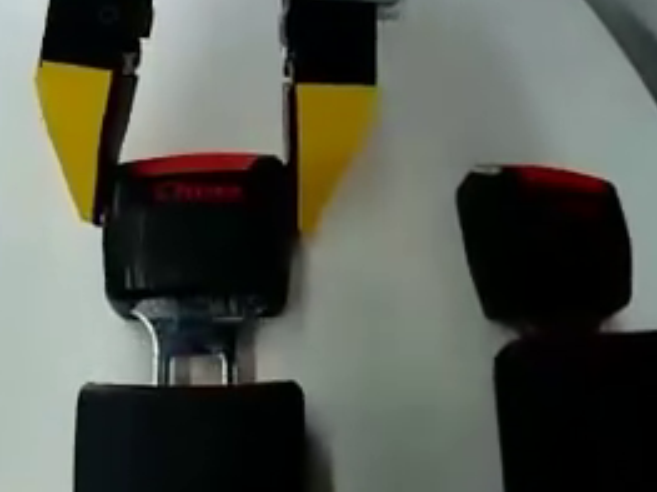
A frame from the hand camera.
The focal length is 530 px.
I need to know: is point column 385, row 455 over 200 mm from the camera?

No

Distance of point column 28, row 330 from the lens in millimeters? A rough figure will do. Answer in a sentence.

The camera is 138 mm from point column 28, row 330.

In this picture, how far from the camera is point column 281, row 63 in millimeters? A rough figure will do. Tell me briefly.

Roughly 200 mm from the viewpoint.

